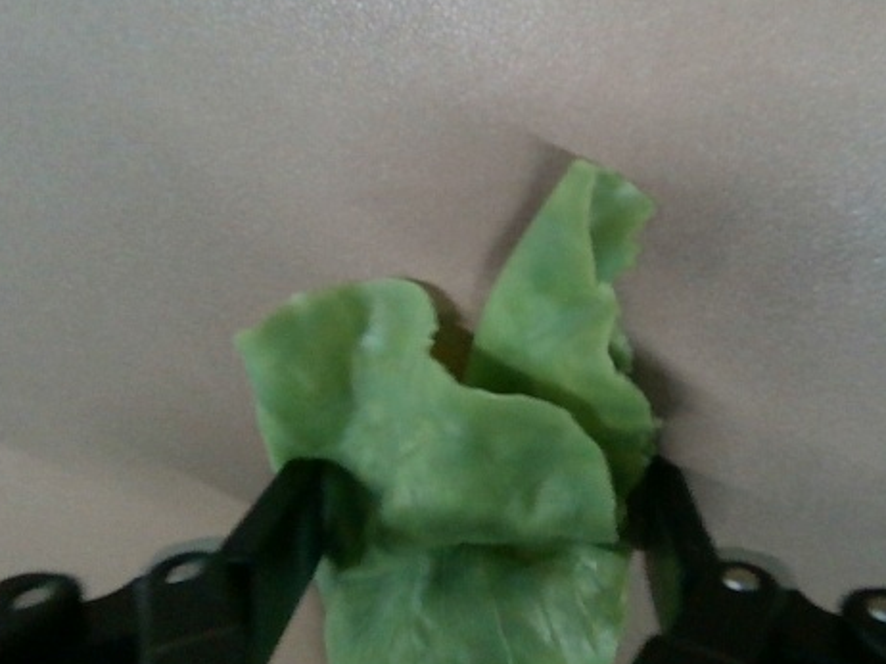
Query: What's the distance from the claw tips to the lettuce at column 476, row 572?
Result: 35 mm
